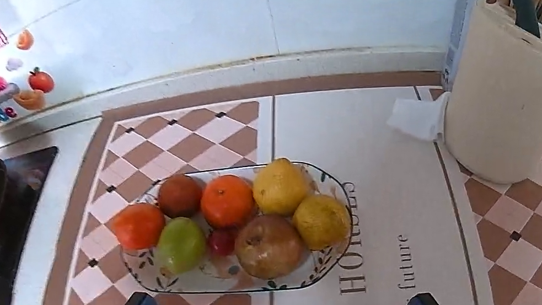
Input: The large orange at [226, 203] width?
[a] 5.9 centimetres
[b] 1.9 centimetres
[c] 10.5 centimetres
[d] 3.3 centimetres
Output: a
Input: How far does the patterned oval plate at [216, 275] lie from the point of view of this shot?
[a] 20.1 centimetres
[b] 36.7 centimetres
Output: b
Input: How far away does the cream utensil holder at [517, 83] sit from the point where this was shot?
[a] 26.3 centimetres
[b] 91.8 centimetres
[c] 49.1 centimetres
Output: a
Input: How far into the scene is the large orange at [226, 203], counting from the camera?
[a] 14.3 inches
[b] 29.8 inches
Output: a
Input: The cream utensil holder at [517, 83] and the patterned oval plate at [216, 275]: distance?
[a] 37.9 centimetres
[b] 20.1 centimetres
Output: a
